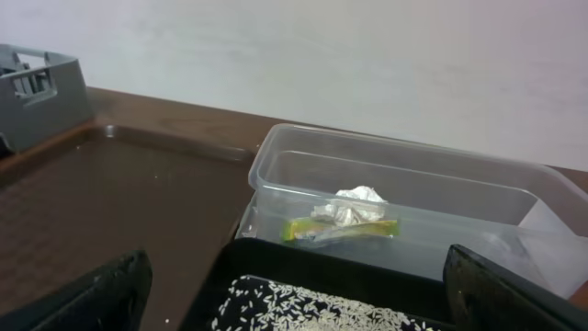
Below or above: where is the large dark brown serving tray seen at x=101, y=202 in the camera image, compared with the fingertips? above
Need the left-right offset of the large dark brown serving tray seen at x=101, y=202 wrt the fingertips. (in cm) left: 22.4 cm
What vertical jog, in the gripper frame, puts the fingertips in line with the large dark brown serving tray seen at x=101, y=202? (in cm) down: 11.4 cm
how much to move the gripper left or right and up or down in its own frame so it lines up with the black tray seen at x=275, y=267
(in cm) left: 1.5 cm / down: 12.3 cm
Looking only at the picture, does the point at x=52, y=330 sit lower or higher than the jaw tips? lower
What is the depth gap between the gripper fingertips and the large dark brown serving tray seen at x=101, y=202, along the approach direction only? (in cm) 22.4 cm
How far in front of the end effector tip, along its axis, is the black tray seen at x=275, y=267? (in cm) 13.2 cm
